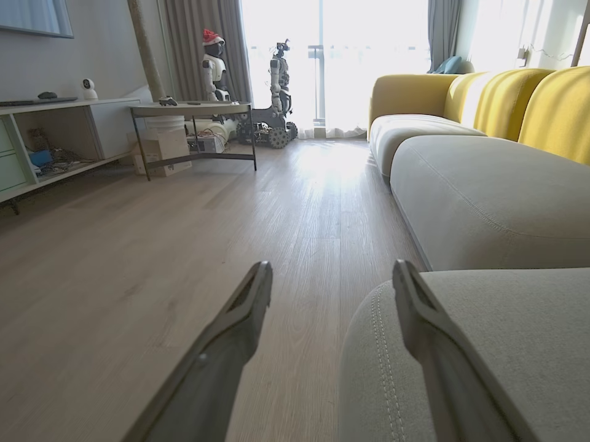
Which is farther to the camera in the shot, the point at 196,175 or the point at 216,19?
the point at 216,19

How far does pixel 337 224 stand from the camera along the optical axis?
4.630 ft

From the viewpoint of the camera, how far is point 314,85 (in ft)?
11.935

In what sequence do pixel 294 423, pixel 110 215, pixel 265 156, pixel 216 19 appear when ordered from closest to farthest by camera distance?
pixel 294 423 < pixel 110 215 < pixel 265 156 < pixel 216 19

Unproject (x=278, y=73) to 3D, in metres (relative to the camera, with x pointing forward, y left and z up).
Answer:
(3.086, 0.160, 1.477)

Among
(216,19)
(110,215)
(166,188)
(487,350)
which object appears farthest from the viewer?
(216,19)

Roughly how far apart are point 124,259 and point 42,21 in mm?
1771

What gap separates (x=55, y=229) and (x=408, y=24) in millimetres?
3668

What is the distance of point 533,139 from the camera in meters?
1.237

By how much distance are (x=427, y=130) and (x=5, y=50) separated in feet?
7.813

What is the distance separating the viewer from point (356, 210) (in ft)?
5.116

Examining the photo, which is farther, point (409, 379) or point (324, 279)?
point (324, 279)

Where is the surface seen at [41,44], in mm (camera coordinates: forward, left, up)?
(2006, 1574, 1101)

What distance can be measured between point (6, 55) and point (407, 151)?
225.1 centimetres

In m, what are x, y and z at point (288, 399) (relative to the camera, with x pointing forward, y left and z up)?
(0.634, 0.013, -0.369)

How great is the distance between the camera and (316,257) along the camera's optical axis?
1.153 m

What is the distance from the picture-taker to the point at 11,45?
71.96 inches

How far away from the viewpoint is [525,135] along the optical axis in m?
1.311

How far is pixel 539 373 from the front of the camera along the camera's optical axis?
0.233 metres

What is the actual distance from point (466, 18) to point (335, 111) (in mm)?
1654

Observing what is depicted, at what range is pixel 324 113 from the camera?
12.236 feet

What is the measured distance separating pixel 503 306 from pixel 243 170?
2.268 metres

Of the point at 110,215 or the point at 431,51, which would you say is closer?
the point at 110,215
